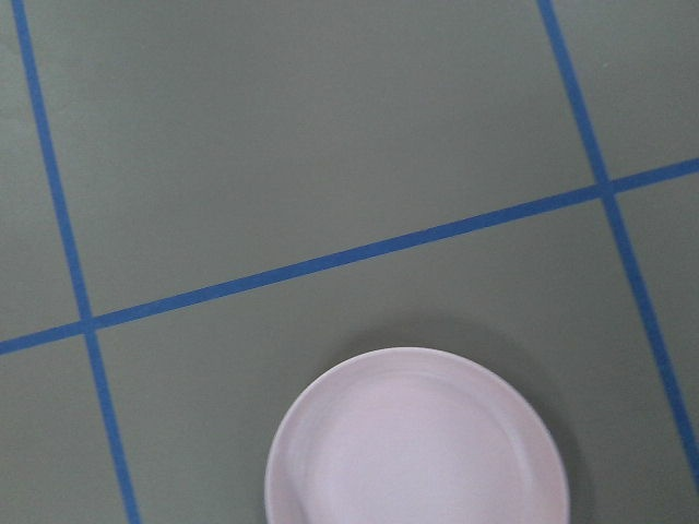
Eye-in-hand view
Find the distance between the surface at 592,224 and the surface at 97,119. Measure in m. Digits only.
0.376
The surface at 97,119 is how far from the camera? Measure in m. Digits only.
0.393
How far is the surface at 661,142 from the surface at 46,44? Measure in m. Digits only.
0.468
Tell me the distance between the surface at 130,224 and the surface at 94,429. Measure in m. Digits only.
0.159
Distance of the surface at 592,224 from the lens? Measure in m. Digits only.
0.353
Would the surface at 661,142 be more than 0.2 metres from the camera in this shot?
yep
